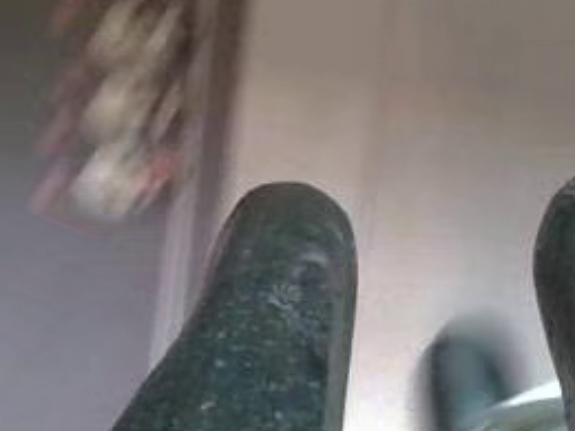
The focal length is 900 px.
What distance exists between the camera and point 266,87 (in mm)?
639

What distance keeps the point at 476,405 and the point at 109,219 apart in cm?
28.7

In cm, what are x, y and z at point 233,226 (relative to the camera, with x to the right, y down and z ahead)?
(-0.5, 0.1, 9.1)

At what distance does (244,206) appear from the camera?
9.5 centimetres

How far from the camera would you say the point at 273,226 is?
8.4 centimetres

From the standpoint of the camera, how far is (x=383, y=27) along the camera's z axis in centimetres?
63.0

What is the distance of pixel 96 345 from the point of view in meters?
0.655

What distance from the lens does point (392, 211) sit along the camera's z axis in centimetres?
62.6

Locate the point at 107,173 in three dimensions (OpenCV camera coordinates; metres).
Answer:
(-0.125, -0.030, 0.643)

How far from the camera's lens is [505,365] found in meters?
0.627

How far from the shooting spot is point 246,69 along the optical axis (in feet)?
2.104

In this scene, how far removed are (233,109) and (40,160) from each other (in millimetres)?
143

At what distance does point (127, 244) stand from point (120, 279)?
0.085 feet

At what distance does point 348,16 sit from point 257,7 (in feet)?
0.214

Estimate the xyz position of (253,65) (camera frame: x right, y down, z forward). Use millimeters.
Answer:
(-23, -108, 642)

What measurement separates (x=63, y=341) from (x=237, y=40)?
0.249m

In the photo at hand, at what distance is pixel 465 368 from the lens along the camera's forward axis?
605mm
